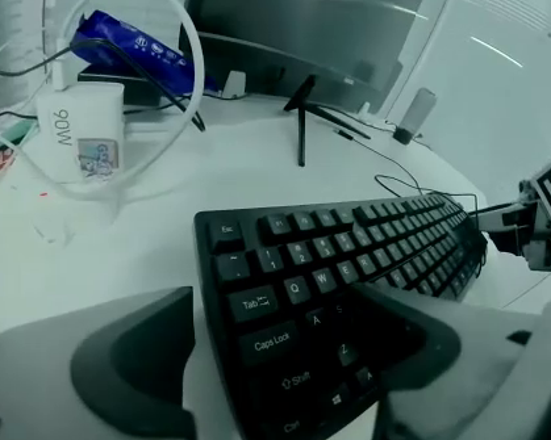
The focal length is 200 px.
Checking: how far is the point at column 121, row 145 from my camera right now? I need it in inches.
Estimated at 3.9 in.
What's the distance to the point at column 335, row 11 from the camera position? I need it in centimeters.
Maybe 15.8 cm.
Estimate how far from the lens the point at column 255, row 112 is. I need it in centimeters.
Estimated at 33.6 cm.
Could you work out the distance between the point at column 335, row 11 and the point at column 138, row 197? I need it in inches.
Roughly 12.0 in.
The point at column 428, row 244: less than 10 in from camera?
yes
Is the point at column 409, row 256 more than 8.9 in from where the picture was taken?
no
